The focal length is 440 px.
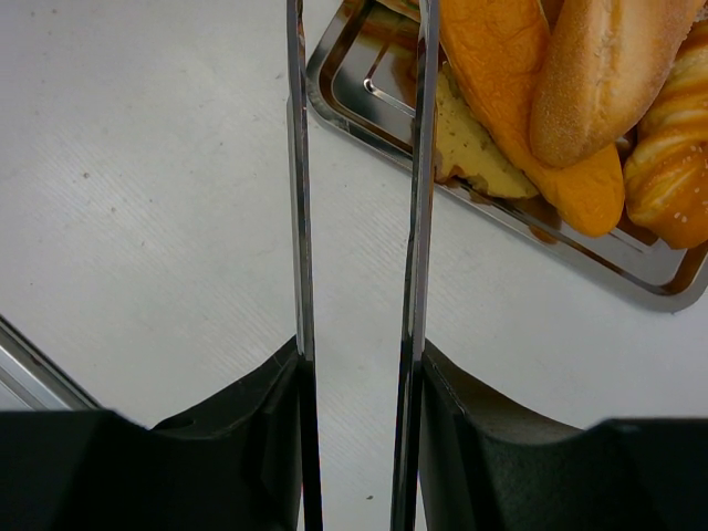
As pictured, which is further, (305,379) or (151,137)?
(151,137)

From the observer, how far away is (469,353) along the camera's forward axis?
32.9cm

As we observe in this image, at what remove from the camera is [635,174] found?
1.034 feet

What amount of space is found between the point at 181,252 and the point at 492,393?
274 mm

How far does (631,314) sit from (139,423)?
38.0 cm

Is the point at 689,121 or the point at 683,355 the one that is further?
the point at 683,355

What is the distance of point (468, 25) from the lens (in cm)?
26.3

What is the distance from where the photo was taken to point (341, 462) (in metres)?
0.320

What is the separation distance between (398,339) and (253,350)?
10.7 centimetres

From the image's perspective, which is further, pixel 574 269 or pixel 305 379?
pixel 574 269

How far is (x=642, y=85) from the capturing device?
227 millimetres

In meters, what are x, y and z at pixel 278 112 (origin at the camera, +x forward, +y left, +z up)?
(0.324, 0.063, 0.120)

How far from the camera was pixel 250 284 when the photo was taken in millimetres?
320

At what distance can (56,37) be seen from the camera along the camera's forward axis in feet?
1.031

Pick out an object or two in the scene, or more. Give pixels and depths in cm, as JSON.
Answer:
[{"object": "shiny tray", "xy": [365, 90], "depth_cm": 32.7}, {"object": "bread", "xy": [520, 66], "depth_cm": 26.6}]

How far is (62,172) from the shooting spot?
31.2 centimetres

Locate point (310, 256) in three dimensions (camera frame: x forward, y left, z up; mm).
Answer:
(322, 39, 12)

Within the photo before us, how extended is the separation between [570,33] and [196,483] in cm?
26.6
